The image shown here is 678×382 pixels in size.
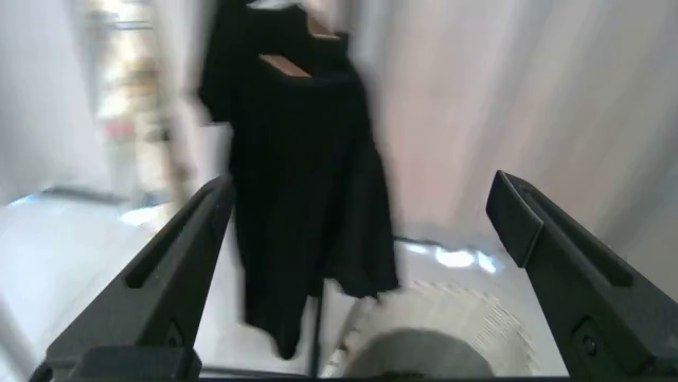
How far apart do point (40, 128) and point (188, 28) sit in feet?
2.736

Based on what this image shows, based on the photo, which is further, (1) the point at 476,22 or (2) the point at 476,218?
(2) the point at 476,218

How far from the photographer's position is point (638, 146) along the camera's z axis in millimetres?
1218

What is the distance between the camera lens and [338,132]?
1.208 ft

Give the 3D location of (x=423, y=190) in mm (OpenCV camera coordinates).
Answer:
(365, -1, 1415)

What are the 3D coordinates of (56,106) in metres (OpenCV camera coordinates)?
(-1.105, -0.335, 1.359)

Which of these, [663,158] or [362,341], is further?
[663,158]

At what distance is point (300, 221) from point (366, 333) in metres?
0.391

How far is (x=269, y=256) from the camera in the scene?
21.08 inches

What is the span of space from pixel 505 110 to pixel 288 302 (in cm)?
103.5

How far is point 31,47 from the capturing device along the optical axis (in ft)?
4.023

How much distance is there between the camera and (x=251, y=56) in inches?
18.02

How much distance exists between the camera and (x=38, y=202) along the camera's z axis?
1.477 metres

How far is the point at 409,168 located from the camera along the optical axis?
1.362 meters

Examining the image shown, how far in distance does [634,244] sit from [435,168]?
67.2 centimetres

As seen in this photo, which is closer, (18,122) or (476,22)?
(476,22)

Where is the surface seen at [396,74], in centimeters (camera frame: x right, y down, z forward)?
(20.9, -38.8, 115.3)

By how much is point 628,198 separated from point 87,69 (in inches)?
82.40

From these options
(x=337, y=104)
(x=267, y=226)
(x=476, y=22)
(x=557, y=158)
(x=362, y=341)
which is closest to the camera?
(x=337, y=104)

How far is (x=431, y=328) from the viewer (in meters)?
0.826

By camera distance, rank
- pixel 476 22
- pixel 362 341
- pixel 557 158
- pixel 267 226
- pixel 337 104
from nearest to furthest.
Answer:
pixel 337 104 < pixel 267 226 < pixel 362 341 < pixel 476 22 < pixel 557 158

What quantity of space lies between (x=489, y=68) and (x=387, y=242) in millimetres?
964

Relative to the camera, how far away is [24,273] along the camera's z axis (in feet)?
3.871
